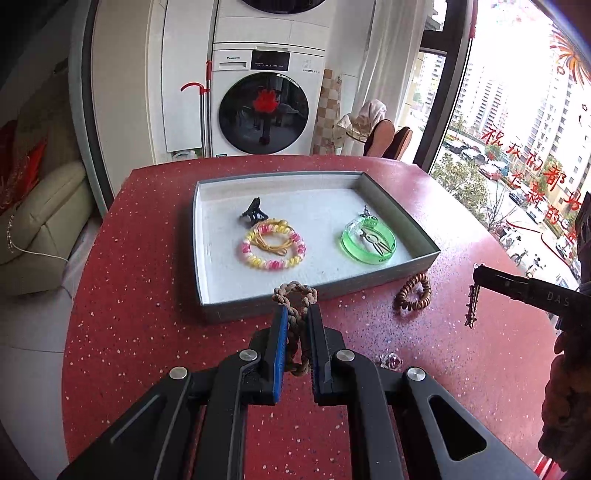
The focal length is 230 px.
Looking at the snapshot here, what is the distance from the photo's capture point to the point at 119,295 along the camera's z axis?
199 mm

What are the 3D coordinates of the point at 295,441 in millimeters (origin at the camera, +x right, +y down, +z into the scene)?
(-2, 150, 135)

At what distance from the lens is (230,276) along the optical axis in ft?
0.78

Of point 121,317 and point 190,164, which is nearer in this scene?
point 121,317

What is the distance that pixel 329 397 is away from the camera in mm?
62

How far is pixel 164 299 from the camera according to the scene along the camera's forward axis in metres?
0.21

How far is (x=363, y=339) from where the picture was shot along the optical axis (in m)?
0.21

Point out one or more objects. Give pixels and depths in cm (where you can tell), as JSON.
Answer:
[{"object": "hair clip", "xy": [472, 304], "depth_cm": 17.3}, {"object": "pink-yellow bead bracelet", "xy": [273, 244]}, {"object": "washing machine", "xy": [264, 110], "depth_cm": 105.4}, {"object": "small clear-pink jewel", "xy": [389, 361]}, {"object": "green bangle", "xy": [368, 238]}, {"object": "brown braided bracelet", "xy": [295, 291]}]

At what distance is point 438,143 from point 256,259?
122.9cm

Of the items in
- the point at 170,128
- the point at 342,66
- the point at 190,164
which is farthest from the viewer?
the point at 342,66

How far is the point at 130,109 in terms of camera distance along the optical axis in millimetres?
596

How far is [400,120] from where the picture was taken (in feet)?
3.49

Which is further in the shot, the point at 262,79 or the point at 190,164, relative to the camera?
the point at 262,79

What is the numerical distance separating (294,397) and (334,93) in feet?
4.88

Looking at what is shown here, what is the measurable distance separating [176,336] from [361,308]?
191 mm

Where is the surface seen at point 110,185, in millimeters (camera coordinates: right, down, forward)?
(-895, -323, 779)

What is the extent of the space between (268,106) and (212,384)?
1.29 metres

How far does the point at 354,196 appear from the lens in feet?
1.27
